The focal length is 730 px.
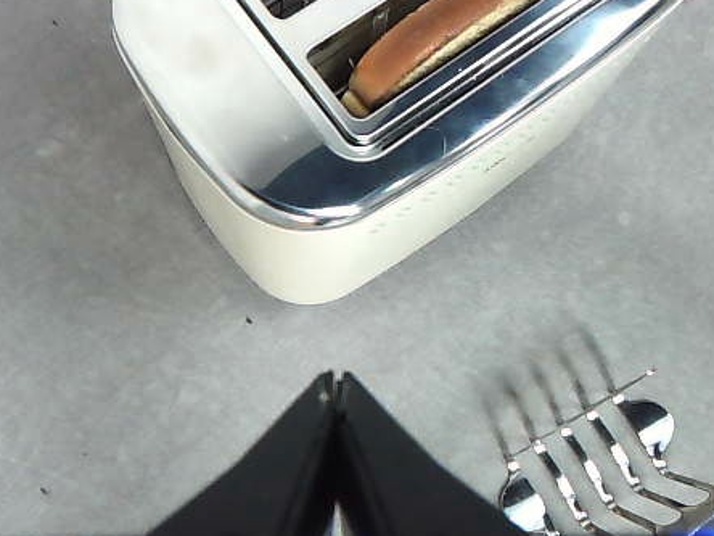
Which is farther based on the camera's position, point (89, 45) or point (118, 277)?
point (89, 45)

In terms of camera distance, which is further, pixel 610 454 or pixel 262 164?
pixel 610 454

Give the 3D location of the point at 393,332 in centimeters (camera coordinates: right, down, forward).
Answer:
(2.2, 3.9, 44.9)

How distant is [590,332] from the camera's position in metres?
0.458

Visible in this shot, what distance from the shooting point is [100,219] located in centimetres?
45.2

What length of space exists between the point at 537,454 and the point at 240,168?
0.878 ft

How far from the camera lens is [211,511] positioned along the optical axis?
0.084 m

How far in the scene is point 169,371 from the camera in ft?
1.420

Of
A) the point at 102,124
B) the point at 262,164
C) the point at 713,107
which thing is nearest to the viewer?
the point at 262,164

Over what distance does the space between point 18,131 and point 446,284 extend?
0.290 meters

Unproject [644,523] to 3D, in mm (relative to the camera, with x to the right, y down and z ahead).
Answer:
(163, 146, 428)

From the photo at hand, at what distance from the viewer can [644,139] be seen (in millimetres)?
492

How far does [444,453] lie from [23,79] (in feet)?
1.172

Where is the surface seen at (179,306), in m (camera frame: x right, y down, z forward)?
(-0.108, 0.024, 0.443)

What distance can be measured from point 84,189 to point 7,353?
10.9 centimetres

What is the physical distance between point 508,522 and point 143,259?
15.60 inches

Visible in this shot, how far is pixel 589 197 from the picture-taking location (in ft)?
1.572

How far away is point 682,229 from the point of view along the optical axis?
0.478 meters

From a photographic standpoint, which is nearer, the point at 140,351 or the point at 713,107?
the point at 140,351

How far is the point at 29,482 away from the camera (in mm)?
413

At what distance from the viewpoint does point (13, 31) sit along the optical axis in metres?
0.478

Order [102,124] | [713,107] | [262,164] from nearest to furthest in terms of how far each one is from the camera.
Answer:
[262,164] < [102,124] < [713,107]

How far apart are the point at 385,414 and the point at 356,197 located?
16.8cm
